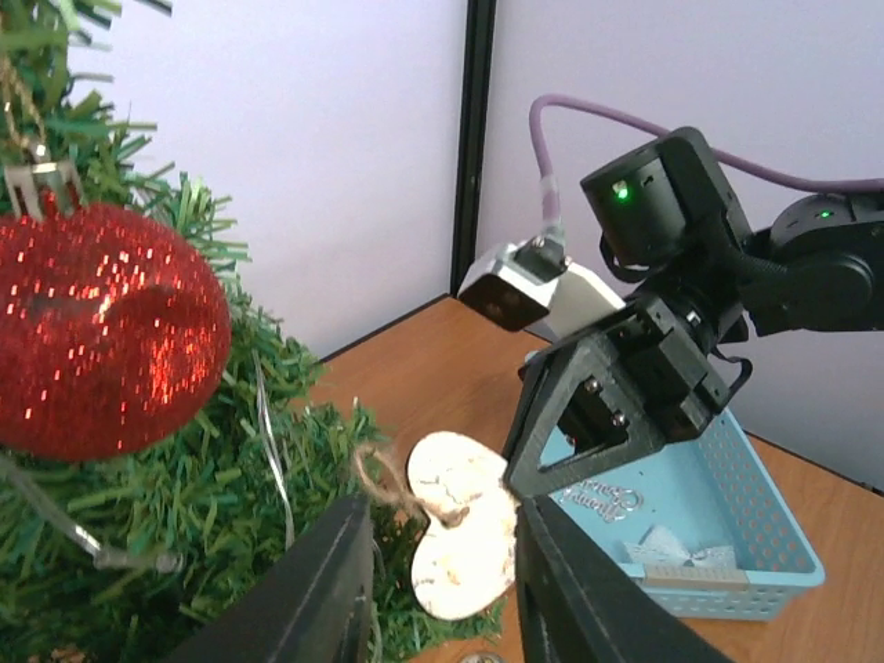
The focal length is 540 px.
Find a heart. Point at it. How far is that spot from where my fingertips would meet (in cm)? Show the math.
Where the fingertips would meet: at (445, 530), depth: about 9.5 cm
Heart: at (464, 562), depth: about 22.5 cm
Forward = object depth - fingertip depth = 22.5 - 9.5 = 13.0 cm
Right of the fingertips: about 1.0 cm
Down from the fingertips: about 6.1 cm
Distance = sqrt(forward^2 + right^2 + down^2) = sqrt(13.0^2 + 1.0^2 + 6.1^2) = 14.4 cm
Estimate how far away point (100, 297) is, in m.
0.087
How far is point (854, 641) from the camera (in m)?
0.459
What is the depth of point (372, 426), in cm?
25.3
